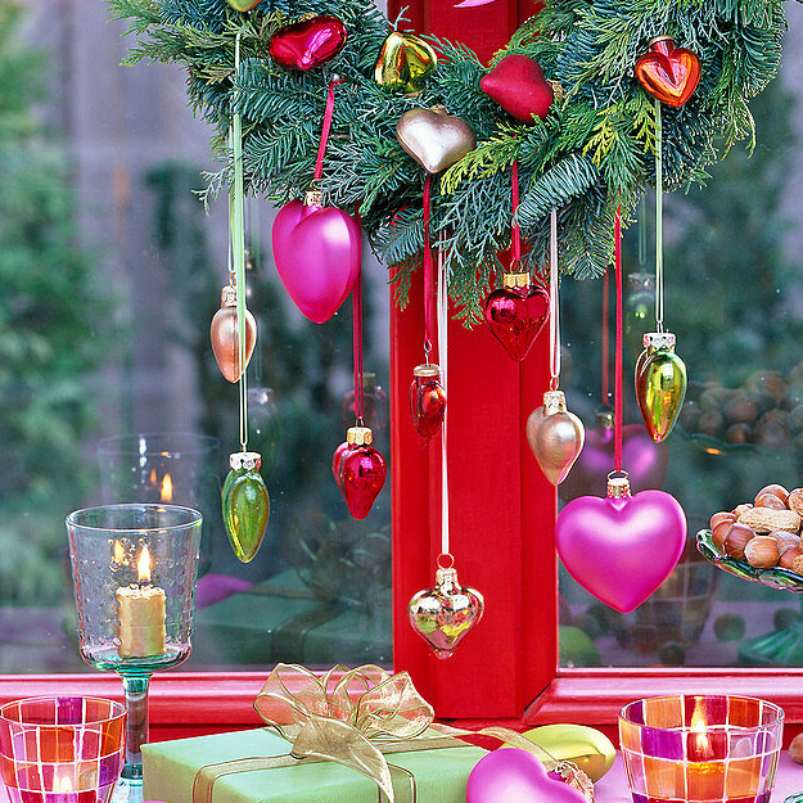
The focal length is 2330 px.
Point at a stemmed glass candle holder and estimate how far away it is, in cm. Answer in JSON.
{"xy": [135, 603], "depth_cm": 145.0}
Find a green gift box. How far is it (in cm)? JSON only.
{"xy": [308, 789], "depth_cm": 137.1}
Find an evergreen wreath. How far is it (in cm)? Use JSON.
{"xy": [572, 22], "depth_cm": 149.0}
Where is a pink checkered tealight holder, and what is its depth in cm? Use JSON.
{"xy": [702, 771], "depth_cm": 136.1}
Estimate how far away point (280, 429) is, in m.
1.655
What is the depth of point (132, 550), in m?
1.462
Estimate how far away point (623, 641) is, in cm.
164.7
